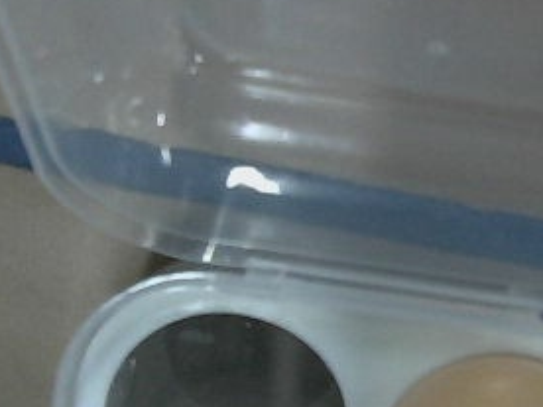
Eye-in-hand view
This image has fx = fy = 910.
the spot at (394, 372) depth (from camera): 15.0 centimeters.
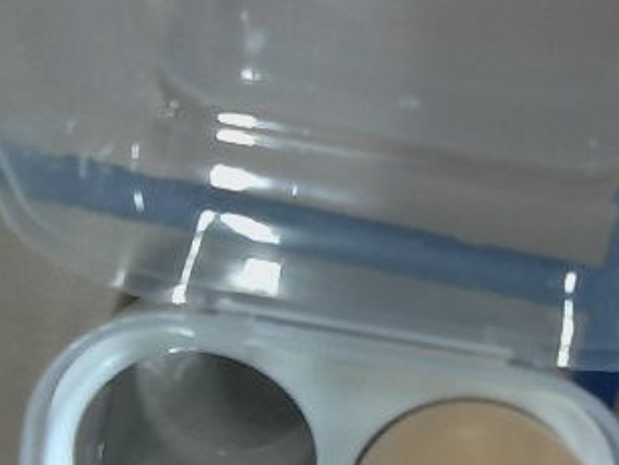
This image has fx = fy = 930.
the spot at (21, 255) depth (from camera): 23.4 centimeters.
